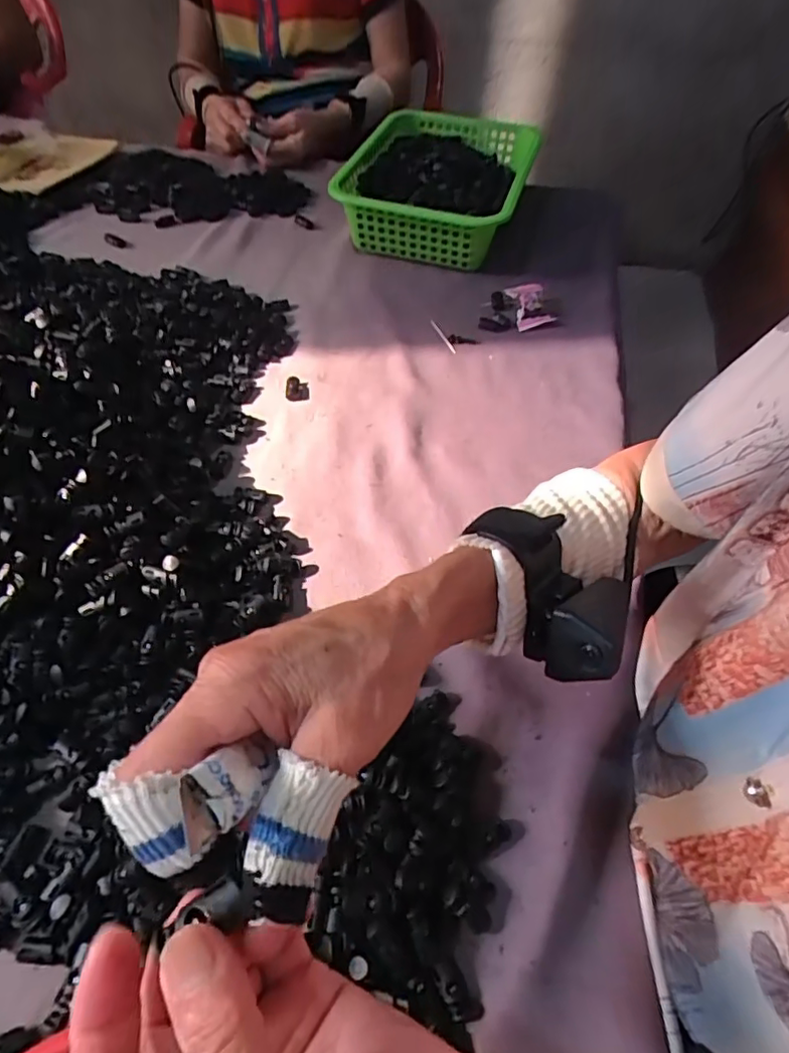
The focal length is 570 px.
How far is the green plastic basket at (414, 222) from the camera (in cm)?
76.0
